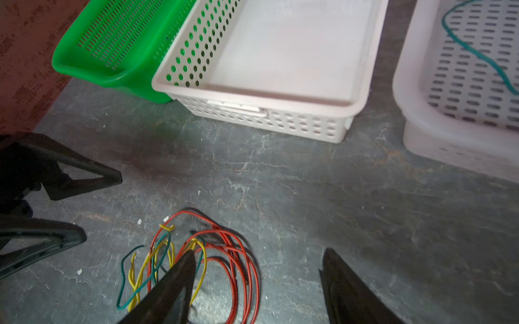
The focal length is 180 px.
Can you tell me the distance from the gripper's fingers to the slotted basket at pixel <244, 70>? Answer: 0.29m, roughly.
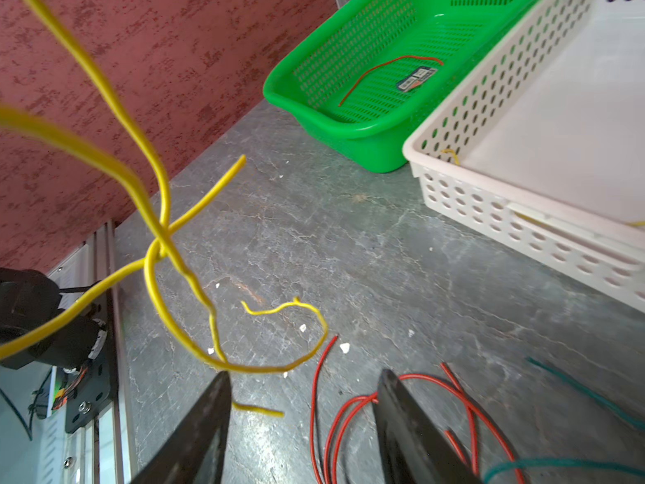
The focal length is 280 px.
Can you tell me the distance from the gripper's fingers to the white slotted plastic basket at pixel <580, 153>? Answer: 0.32m, roughly.
